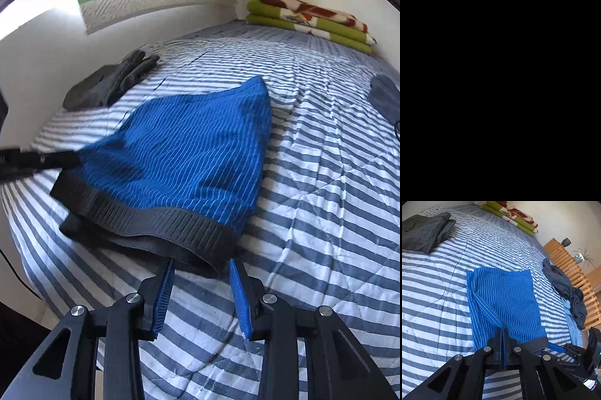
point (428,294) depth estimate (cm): 14.1
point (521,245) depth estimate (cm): 55.1
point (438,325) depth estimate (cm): 13.2
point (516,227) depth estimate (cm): 105.3
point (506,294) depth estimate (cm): 23.5
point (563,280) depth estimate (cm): 54.7
